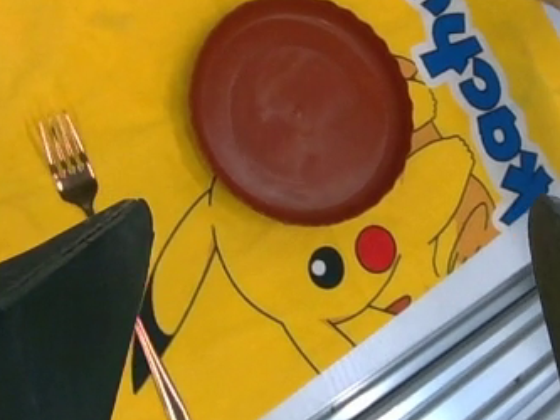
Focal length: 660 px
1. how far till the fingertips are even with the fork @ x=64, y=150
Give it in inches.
6.8 inches
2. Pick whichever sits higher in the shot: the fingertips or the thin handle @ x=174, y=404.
the fingertips
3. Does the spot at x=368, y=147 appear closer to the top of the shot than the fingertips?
yes
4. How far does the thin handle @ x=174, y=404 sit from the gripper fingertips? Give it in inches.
12.4 inches
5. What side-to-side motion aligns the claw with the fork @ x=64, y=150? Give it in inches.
left by 6.8 inches
